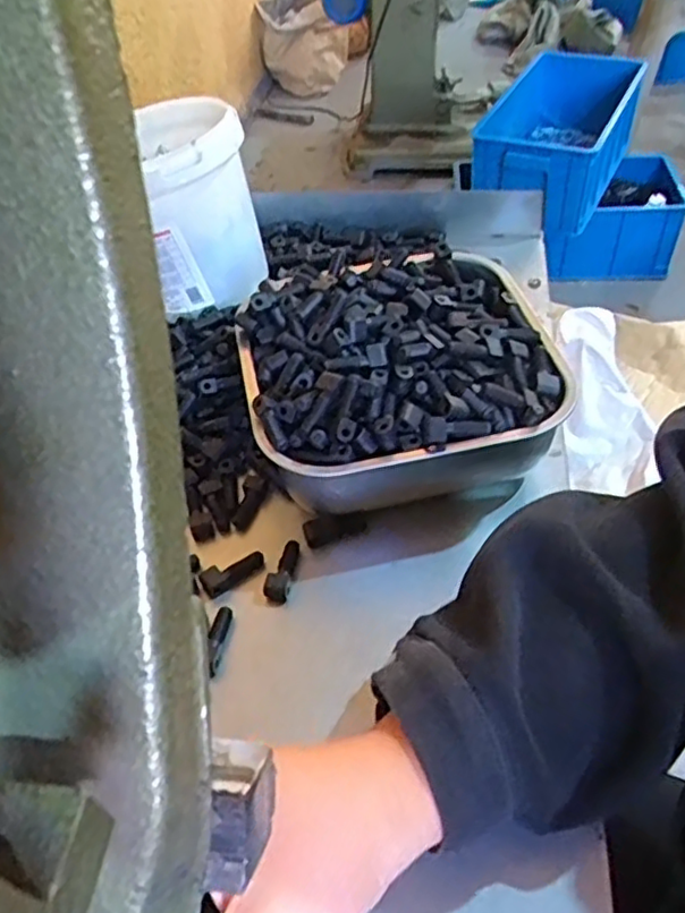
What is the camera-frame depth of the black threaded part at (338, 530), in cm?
42.0
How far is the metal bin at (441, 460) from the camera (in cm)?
44.4
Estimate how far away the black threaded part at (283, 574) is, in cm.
39.9
